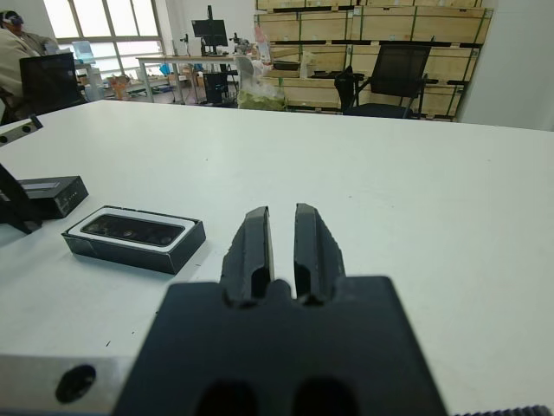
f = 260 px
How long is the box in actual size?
109 mm.
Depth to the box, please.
197 mm.
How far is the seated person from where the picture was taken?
1672 mm.
